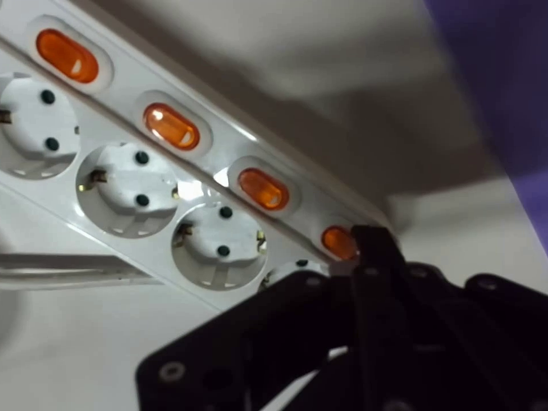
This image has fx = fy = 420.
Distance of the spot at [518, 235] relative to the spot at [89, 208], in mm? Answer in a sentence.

The 3D distance between the spot at [89, 208] and the spot at [518, 235] comes to 205 millimeters.

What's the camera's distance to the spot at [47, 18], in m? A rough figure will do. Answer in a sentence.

From the lens, the spot at [47, 18] is about 0.15 meters away.

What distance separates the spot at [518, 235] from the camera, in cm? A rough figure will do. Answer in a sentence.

In this image, the depth of the spot at [518, 235] is roughly 21 centimeters.

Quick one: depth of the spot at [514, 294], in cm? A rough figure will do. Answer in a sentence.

The spot at [514, 294] lies at roughly 11 centimeters from the camera.

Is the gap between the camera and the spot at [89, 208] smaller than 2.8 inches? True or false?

false

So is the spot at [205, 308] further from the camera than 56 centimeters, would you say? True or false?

false

